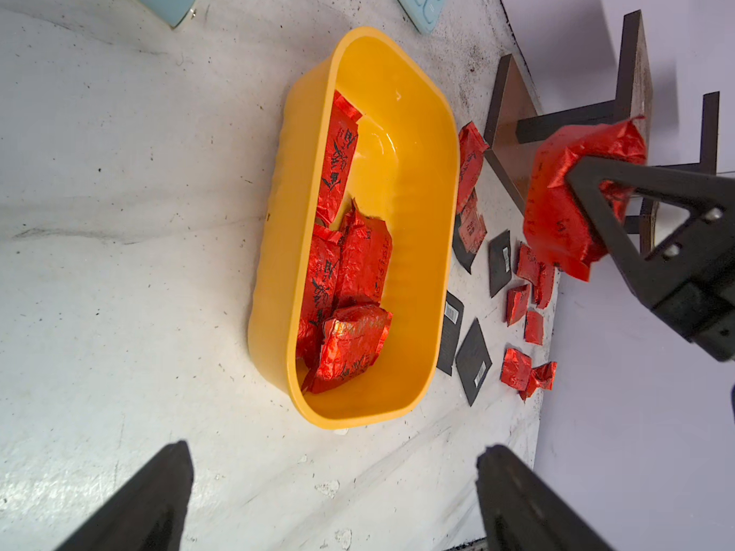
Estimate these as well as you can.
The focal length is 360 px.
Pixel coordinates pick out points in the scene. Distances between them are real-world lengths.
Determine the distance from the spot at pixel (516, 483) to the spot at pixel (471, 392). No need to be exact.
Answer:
about 0.46 meters
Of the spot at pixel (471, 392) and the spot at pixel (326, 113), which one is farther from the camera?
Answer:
the spot at pixel (471, 392)
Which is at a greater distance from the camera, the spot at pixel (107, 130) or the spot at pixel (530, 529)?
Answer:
the spot at pixel (107, 130)
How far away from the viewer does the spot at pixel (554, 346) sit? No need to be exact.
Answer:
about 0.85 meters
